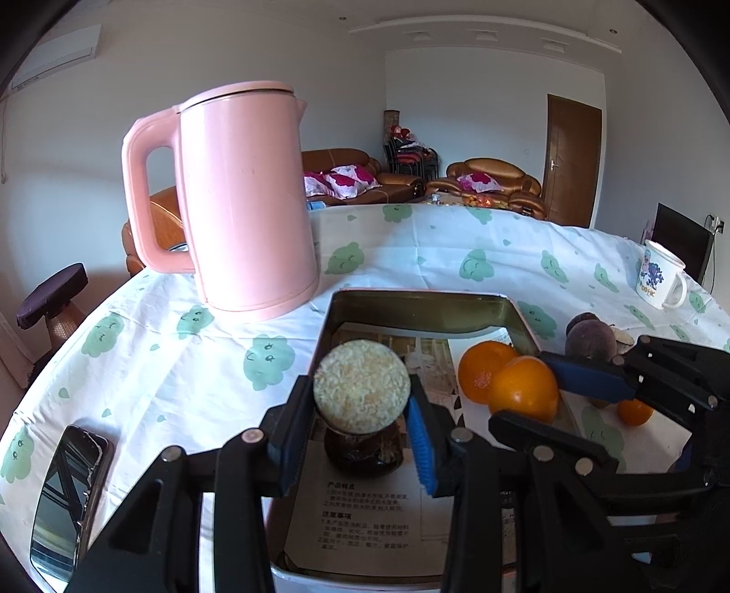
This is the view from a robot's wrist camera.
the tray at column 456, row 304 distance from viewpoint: 0.22 metres
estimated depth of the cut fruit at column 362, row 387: 0.10 metres
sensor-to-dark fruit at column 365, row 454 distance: 0.13 metres
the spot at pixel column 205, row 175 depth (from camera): 0.19 metres
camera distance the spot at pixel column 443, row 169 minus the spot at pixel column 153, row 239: 3.58 metres
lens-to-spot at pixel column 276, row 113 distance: 0.19 metres
